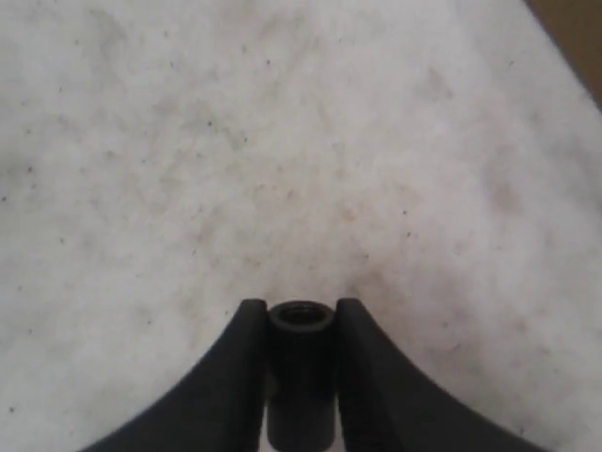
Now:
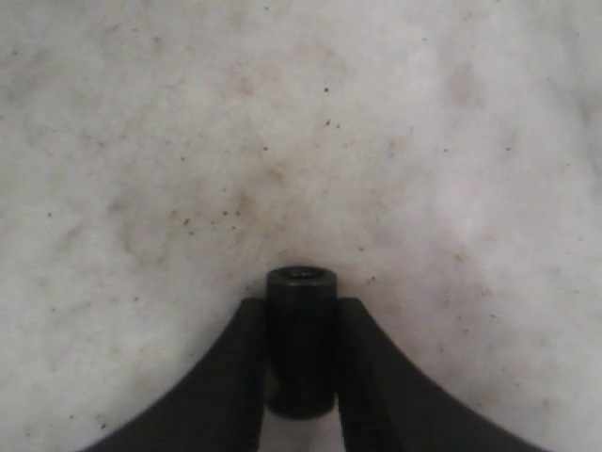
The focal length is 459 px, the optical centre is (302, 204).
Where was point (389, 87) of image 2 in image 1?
[450, 207]
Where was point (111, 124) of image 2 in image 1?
[263, 250]
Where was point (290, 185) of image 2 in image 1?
[385, 282]
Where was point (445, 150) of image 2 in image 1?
[497, 248]
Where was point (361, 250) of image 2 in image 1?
[442, 328]
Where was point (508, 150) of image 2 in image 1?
[546, 245]
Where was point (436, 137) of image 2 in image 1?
[490, 239]
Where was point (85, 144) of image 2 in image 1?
[246, 265]
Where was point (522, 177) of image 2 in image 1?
[561, 265]
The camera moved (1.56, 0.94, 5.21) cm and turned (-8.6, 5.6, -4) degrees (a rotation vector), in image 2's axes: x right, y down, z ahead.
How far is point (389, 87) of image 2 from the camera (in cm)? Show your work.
Same point in image 1: (450, 207)
Lens distortion: small
With the camera's turn undone = (450, 207) rotated by (8.6, -5.6, 4) degrees = (405, 147)
Parallax in y = 147 - 87 = 60 px
Pixels from centre = 147 - 204 = -57 px
Depth = (focal length × move down - pixels from centre × move ahead) / parallax = (459 × 0.94 - (-57) × 5.21) / 60 = (431.46 - (-296.97)) / 60 = 728.43 / 60 = 12.1 cm
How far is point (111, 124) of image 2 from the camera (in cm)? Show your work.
Same point in image 1: (263, 250)
Lens distortion: small
With the camera's turn undone = (263, 250) rotated by (8.6, -5.6, 4) degrees = (217, 177)
Parallax in x = 217 - 111 = 106 px
Pixels from centre = 217 - 302 = -85 px
Depth = (focal length × move right - pixels from centre × move ahead) / parallax = (459 × 1.56 - (-85) × 5.21) / 106 = (716.04 - (-442.85)) / 106 = 1158.89 / 106 = 10.9 cm
